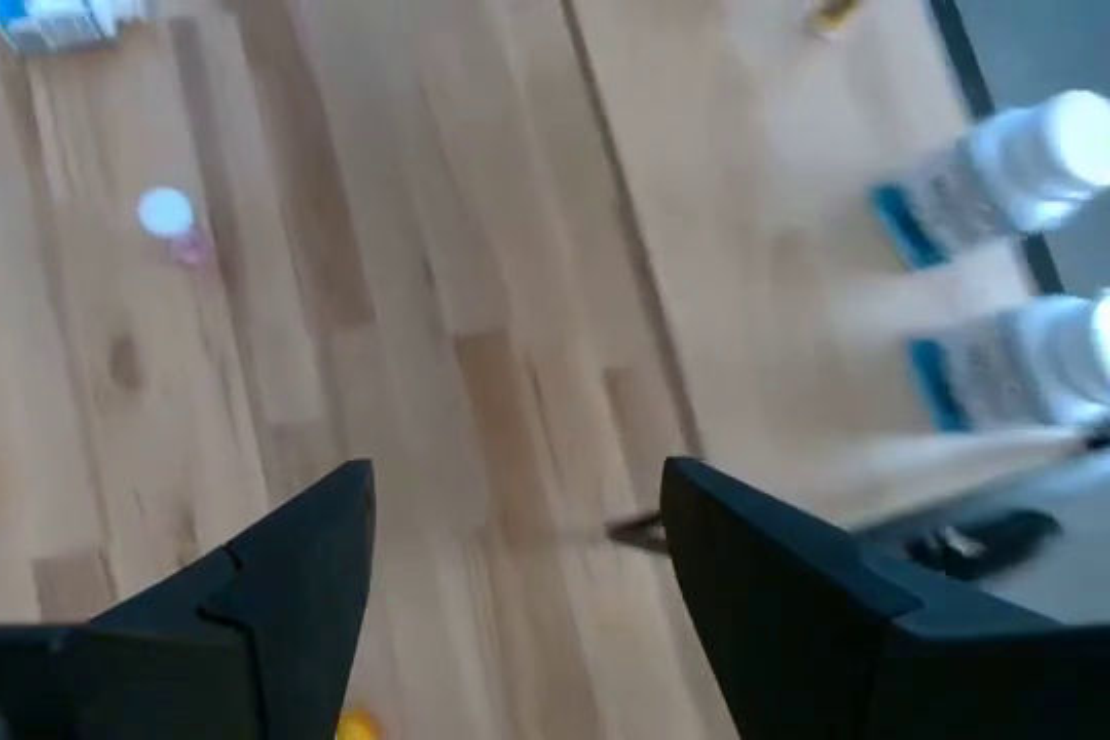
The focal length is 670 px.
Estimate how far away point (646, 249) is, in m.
0.304
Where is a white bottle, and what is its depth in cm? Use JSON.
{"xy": [997, 188], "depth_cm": 26.4}
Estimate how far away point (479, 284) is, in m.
0.446
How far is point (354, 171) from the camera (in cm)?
44.1
